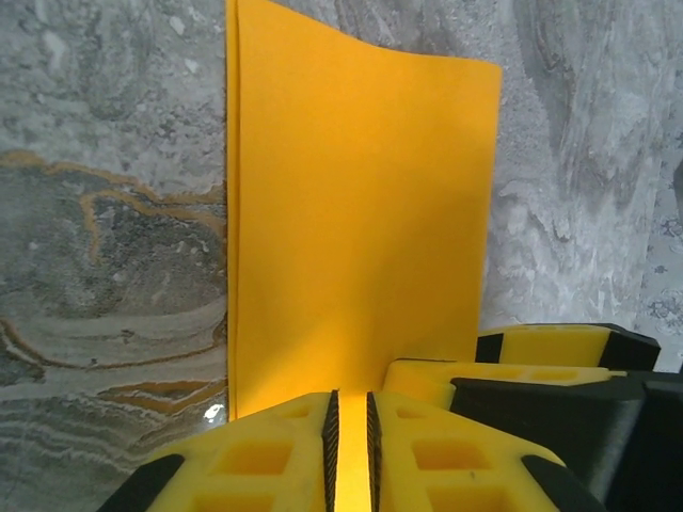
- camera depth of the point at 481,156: 16 centimeters.
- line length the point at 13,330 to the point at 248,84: 6 centimeters.
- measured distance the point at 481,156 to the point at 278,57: 10 centimeters.
